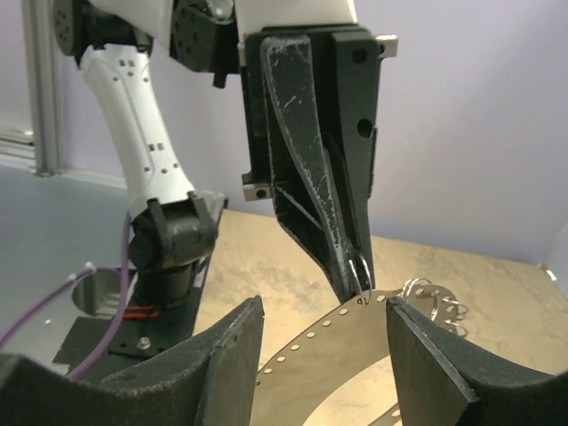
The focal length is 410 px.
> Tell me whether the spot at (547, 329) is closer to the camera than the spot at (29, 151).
Yep
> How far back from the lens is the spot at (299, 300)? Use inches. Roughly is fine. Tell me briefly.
Looks like 24 inches.
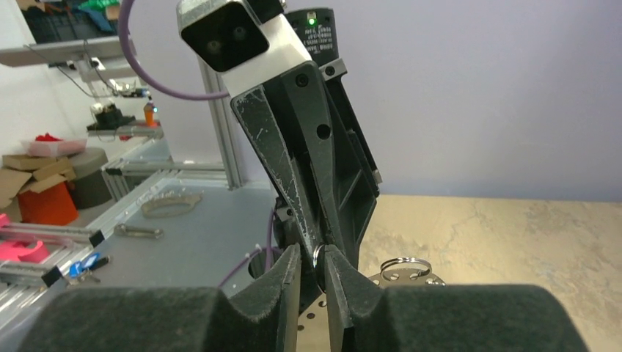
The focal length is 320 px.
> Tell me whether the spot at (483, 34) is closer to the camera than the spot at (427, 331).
Nope
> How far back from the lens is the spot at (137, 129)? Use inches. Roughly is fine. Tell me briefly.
Looks like 57 inches.
